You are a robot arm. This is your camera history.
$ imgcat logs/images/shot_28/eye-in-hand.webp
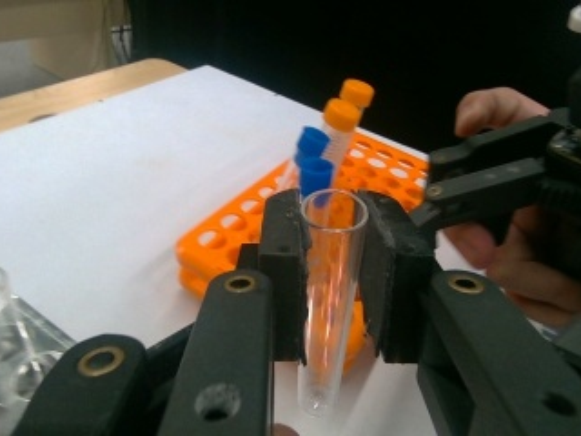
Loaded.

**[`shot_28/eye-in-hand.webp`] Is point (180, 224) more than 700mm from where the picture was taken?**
No

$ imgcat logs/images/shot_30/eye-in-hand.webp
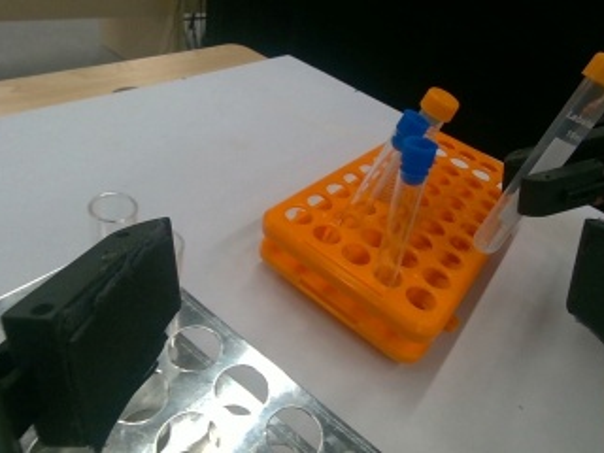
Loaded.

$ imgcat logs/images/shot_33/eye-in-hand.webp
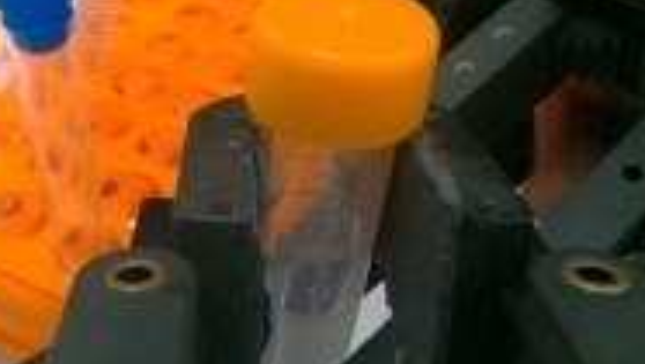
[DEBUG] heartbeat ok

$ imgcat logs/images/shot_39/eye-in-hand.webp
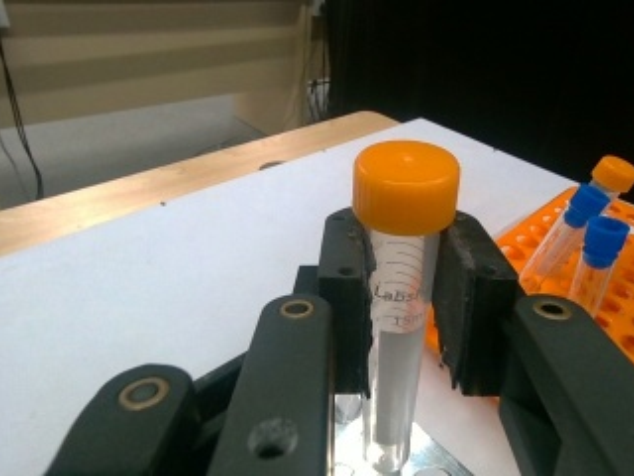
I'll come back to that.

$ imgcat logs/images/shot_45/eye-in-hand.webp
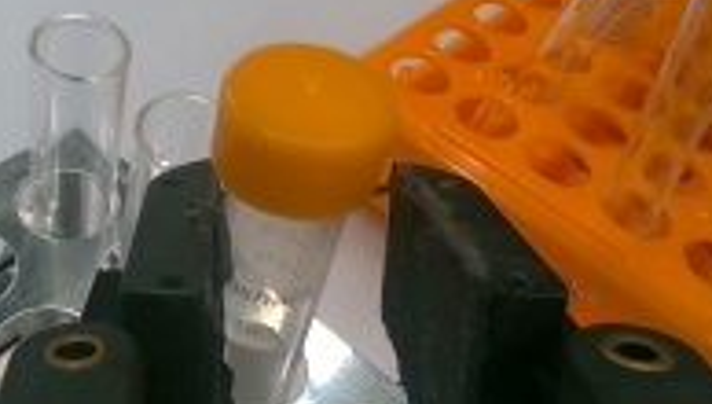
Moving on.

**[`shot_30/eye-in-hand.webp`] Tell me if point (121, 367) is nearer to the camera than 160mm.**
Yes

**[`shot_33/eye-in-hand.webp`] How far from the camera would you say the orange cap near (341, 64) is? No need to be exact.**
76mm, roughly.

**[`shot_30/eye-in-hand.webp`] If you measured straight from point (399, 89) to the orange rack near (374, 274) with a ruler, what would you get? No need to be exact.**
Around 1036mm, point to point.

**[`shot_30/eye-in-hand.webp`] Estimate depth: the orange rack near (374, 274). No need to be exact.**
230mm from the camera.

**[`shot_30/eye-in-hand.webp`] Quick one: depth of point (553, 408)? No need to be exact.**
Point (553, 408) sits about 242mm away.

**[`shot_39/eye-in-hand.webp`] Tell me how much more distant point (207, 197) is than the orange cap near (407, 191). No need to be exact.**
Depth difference is 341mm.

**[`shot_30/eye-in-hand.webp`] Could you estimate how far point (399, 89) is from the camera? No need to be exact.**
Depth: 1148mm.

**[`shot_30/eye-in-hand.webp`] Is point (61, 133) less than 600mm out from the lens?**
Yes

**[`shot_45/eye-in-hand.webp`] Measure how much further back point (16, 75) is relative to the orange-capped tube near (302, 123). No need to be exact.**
I'd say 184mm.

